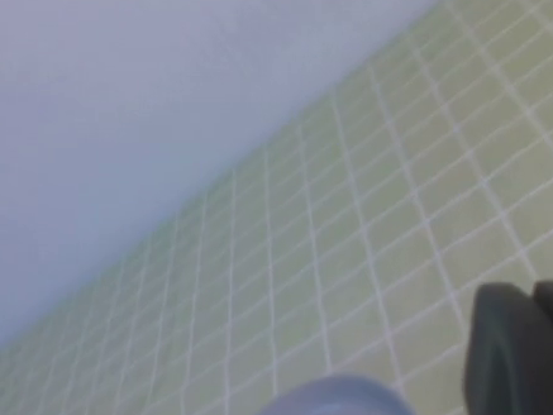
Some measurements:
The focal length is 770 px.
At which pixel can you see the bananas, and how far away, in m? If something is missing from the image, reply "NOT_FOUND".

NOT_FOUND

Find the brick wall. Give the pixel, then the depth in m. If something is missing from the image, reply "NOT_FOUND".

NOT_FOUND

